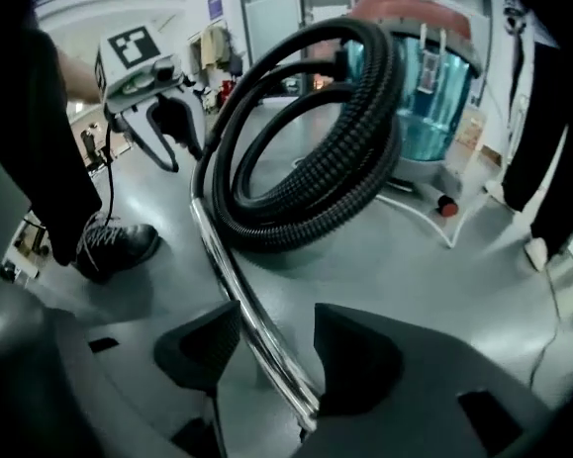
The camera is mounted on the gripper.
Distance from the surface at (276, 98) to the surface at (217, 267) (cm)?
roughly 302.0cm
I'd like to know which is nearer the camera: the surface at (218, 103) or the surface at (300, 312).
the surface at (300, 312)
The surface at (209, 265) or the surface at (168, 192), farther from camera?
the surface at (168, 192)
How far off is the surface at (380, 222) from whoever took this picture (cm)?
roughly 27.2cm
Estimate the distance from the camera to the surface at (217, 267). [cm]
roughly 20.8cm
distance camera the surface at (276, 98)
[cm]
roughly 213.0cm
How far is the surface at (300, 312) located from the surface at (209, 265) (cm)?
roughly 16.0cm
